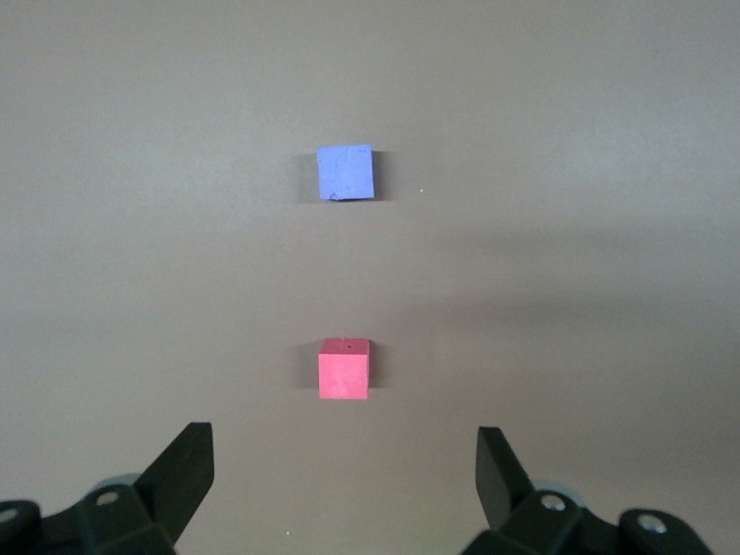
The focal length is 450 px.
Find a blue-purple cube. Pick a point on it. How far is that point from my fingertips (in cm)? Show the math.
Where the fingertips would meet: pixel (345, 451), depth ≈ 16.4 cm
Blue-purple cube: pixel (345, 164), depth ≈ 50.5 cm
Ahead = object depth - fingertip depth = 50.5 - 16.4 = 34.1 cm
Right of the fingertips ≈ -2.2 cm
Down from the fingertips ≈ -19.5 cm
Total distance = sqrt(ahead^2 + right^2 + down^2) = sqrt(34.1^2 + (-2.2)^2 + (-19.5)^2) = 39.3 cm
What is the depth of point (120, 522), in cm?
9.6
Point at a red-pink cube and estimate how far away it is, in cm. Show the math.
Pixel: (342, 357)
Opposite edges: (343, 339), (343, 398)
Size in the image = 398 - 339 = 59 px
Physical size ≈ 7.5 cm
Depth = focal length * physical size / size in the image = 450 * 7.5 / 59 = 57.2 cm
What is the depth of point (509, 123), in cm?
54.7
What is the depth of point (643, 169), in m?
0.554
